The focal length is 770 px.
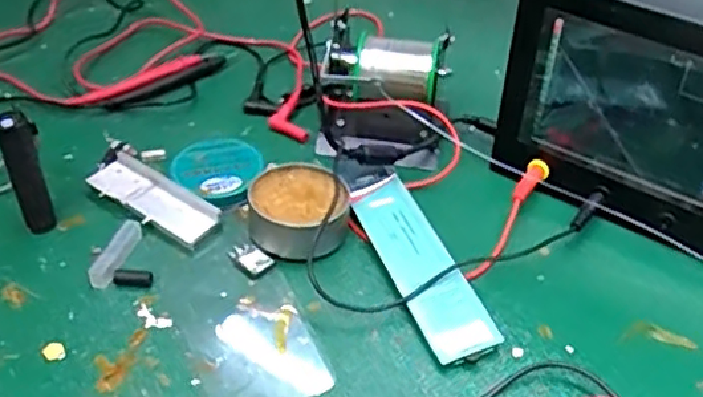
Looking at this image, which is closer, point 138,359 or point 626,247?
point 138,359

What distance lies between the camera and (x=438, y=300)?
0.447 metres

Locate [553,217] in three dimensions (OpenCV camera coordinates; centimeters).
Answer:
(13.5, 1.2, 51.4)

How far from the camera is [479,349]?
1.398 ft

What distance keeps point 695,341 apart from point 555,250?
3.81 inches

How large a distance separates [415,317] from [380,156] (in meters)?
0.117

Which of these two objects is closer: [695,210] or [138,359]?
[138,359]

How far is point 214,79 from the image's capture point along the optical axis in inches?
24.70

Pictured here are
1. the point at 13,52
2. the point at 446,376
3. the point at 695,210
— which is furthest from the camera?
the point at 13,52

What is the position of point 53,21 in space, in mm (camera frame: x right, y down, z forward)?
(-265, -157, 685)

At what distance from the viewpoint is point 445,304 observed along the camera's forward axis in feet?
1.460

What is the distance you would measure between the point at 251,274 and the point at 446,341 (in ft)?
0.410

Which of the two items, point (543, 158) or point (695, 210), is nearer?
point (695, 210)

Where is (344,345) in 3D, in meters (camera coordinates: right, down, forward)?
(-0.004, 0.083, 0.436)

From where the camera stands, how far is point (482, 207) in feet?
1.719

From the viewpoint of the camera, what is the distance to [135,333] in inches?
17.09

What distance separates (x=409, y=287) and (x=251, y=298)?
94mm

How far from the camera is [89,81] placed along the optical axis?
23.98 inches

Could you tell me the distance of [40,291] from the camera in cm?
45.5

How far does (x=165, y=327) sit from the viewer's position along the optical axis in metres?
0.440

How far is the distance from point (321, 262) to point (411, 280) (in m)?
0.059

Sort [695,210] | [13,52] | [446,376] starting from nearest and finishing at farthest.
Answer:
[446,376] < [695,210] < [13,52]

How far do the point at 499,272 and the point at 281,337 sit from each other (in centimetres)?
14.2
